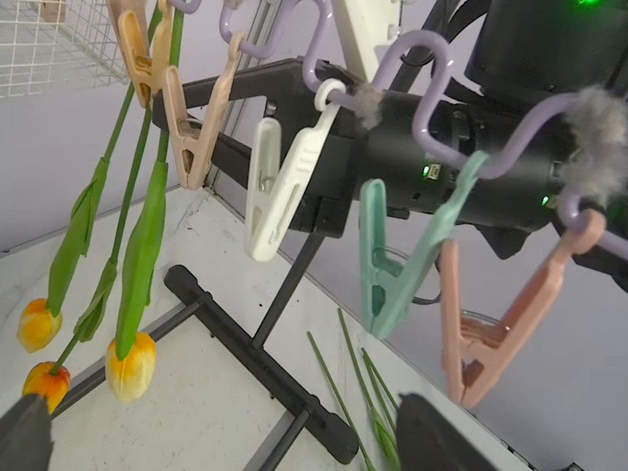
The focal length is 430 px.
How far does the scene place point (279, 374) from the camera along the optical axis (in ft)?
1.866

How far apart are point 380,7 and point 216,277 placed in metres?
0.528

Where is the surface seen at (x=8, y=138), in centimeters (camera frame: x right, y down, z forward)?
(-35.2, -10.2, 42.7)

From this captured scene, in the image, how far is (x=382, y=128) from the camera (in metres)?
0.200

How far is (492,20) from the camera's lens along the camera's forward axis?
0.211 metres

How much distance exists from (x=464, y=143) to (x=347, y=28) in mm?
74

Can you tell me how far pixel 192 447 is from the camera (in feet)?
1.554

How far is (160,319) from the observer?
56.2 cm

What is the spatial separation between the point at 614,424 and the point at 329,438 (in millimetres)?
416

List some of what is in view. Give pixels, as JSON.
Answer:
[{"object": "flowers", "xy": [39, 324]}, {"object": "free clip", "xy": [195, 130]}]

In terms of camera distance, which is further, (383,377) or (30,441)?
(383,377)

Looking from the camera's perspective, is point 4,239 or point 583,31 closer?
point 583,31

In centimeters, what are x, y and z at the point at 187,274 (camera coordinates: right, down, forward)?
(-18.6, 5.3, 60.7)

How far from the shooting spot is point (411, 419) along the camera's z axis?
10.2 centimetres

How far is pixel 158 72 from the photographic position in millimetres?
198

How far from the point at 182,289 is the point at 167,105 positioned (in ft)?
1.422

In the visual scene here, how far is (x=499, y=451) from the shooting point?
705 mm

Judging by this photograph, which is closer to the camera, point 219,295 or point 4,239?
point 4,239
